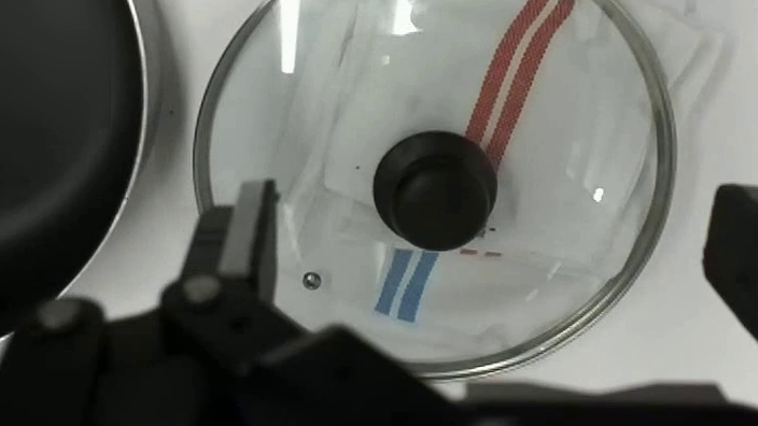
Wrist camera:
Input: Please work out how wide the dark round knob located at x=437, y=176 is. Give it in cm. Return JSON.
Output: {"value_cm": 6.0}
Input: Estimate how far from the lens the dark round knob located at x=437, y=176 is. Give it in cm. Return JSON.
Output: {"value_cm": 38.4}
